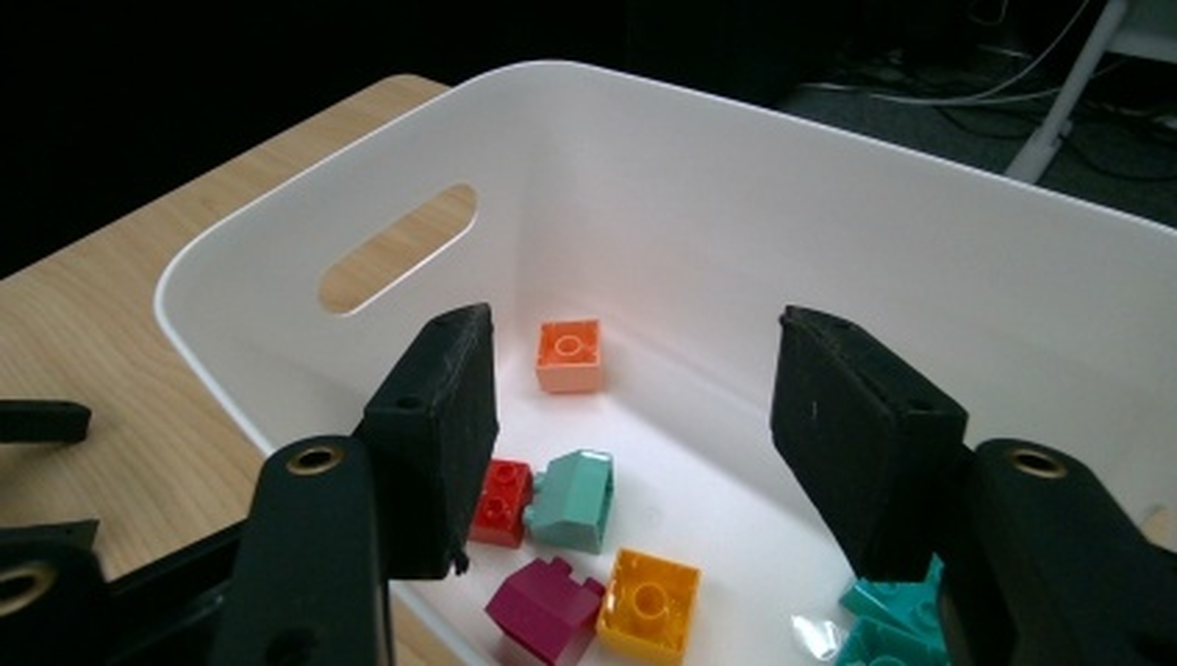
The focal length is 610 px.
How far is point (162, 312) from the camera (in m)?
0.165
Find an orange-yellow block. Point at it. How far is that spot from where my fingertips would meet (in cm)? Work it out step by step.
Where the fingertips would meet: pixel (634, 368), depth ≈ 11.2 cm
Orange-yellow block: pixel (648, 606), depth ≈ 22.5 cm
Ahead = object depth - fingertip depth = 22.5 - 11.2 = 11.3 cm
Right of the fingertips ≈ 1.4 cm
Down from the fingertips ≈ 9.6 cm
Distance = sqrt(ahead^2 + right^2 + down^2) = sqrt(11.3^2 + 1.4^2 + 9.6^2) = 14.9 cm
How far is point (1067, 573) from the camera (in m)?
0.053
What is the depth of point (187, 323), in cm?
17.5
